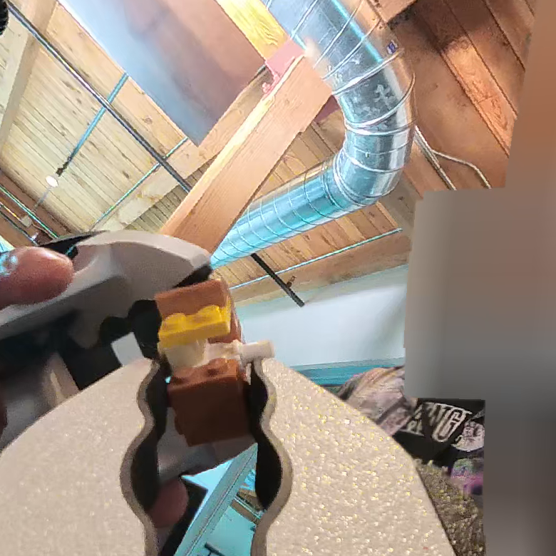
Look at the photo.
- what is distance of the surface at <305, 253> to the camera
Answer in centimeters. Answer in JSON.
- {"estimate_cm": 452.1}
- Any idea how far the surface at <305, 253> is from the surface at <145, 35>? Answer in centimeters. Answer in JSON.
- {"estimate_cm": 233.0}
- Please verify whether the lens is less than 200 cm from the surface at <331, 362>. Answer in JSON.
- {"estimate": false}
